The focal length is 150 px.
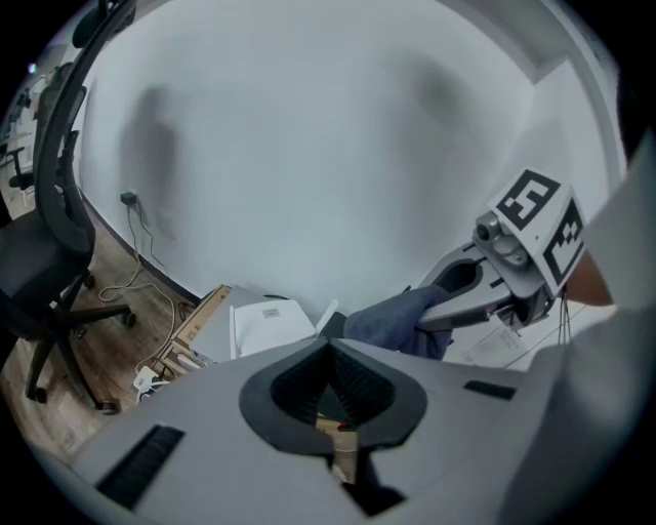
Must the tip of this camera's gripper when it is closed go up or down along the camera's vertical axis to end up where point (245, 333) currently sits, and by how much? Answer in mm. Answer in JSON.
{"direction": "down", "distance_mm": 90}

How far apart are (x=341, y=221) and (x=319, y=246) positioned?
8.7cm

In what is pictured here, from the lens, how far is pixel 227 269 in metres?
0.462

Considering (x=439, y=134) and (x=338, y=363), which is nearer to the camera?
(x=338, y=363)

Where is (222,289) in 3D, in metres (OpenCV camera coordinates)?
(-0.328, 0.085, 0.425)

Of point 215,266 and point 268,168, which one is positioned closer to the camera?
point 268,168

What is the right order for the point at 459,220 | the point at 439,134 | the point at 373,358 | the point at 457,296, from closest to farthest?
the point at 373,358, the point at 457,296, the point at 439,134, the point at 459,220

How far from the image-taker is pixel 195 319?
0.309 m

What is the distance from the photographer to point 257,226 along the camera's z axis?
0.382 m

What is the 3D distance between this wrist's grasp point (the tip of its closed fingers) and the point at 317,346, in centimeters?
2.2

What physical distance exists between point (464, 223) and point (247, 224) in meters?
0.565

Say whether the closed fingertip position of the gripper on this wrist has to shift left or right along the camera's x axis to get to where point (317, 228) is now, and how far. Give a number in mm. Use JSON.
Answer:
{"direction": "left", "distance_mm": 35}

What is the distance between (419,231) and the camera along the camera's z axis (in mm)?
344

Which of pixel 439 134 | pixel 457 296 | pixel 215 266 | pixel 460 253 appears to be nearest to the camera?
pixel 457 296

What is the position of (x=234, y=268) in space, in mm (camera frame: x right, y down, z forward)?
(-304, 19, 456)

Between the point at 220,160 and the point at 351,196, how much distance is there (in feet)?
1.099

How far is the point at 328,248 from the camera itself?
1.299ft

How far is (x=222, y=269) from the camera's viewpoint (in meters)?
0.464

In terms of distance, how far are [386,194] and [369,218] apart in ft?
0.222

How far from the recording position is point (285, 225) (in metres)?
0.374

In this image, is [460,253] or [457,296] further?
[460,253]

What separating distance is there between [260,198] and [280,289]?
0.280 m

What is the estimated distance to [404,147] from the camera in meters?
0.251

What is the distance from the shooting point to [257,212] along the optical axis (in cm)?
36.3

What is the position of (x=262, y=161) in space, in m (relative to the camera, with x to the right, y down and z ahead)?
(-0.147, -0.228, 0.298)

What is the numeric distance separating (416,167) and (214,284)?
0.714 metres

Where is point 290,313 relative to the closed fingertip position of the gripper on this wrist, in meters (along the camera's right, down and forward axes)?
(-0.103, 0.075, 0.264)
